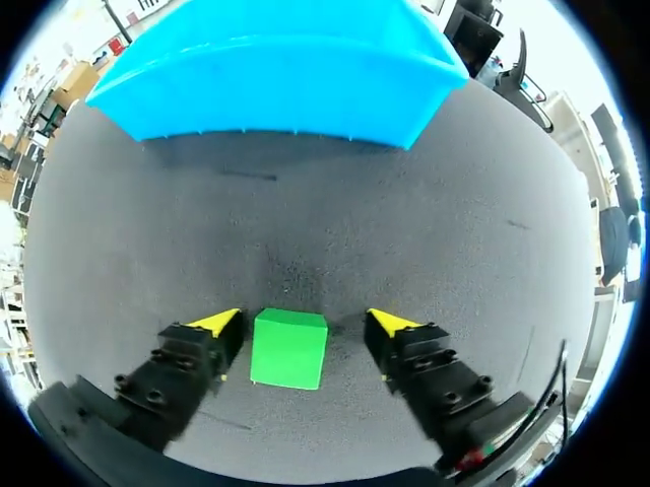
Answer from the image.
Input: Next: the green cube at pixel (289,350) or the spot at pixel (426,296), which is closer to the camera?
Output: green cube at pixel (289,350)
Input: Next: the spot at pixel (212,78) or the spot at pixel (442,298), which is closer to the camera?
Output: spot at pixel (212,78)
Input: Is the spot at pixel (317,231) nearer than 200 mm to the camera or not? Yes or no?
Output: Yes
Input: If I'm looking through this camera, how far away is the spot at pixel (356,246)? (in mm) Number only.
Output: 107
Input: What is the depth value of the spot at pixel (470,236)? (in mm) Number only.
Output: 107
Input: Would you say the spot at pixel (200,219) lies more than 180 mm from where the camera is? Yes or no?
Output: No
